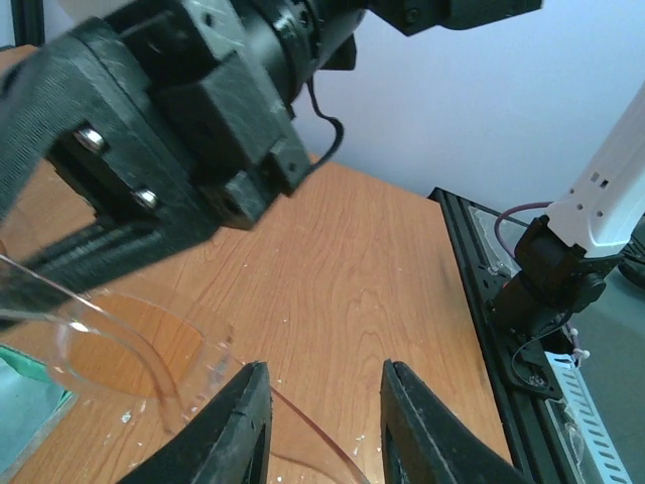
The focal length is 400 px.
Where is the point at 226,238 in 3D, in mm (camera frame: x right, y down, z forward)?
(-101, -5, 432)

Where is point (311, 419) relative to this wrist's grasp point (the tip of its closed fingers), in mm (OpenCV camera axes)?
(-7, 104, 213)

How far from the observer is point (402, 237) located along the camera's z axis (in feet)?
1.849

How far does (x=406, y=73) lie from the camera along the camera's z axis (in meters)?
0.618

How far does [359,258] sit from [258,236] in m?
0.127

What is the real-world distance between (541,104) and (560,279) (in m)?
0.368

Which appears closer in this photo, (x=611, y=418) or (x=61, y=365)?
(x=61, y=365)

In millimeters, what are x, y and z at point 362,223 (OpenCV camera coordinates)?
(60, -28, 553)

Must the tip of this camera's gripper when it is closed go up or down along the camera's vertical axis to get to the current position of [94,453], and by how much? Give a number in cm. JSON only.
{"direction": "down", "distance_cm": 9.5}

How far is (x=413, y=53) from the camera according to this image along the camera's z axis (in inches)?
23.71

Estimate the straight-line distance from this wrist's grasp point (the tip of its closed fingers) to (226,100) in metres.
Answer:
0.076

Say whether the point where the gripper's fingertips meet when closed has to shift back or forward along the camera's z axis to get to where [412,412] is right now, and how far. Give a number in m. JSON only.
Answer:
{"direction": "back", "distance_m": 0.029}

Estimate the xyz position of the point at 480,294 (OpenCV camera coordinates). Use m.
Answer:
(0.206, 0.066, 0.503)

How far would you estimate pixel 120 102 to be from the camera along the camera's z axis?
0.102 metres

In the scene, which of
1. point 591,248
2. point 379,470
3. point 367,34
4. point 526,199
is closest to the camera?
point 379,470

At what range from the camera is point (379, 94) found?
2.101ft

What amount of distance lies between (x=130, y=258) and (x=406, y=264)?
43.5 cm

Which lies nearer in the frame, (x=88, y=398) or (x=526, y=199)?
(x=88, y=398)

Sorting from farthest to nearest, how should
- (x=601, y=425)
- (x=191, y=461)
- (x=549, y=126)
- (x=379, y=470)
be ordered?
(x=549, y=126) > (x=601, y=425) > (x=379, y=470) > (x=191, y=461)

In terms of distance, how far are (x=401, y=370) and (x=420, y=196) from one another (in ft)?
2.257

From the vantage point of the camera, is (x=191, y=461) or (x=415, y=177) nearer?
(x=191, y=461)

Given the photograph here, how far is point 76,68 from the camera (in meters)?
0.093

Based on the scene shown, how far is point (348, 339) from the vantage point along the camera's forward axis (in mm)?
385

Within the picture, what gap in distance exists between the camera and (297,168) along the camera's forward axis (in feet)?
0.403

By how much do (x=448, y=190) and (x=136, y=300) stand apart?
0.581 m

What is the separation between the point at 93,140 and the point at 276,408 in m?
0.257

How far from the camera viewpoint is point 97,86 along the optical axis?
97 mm
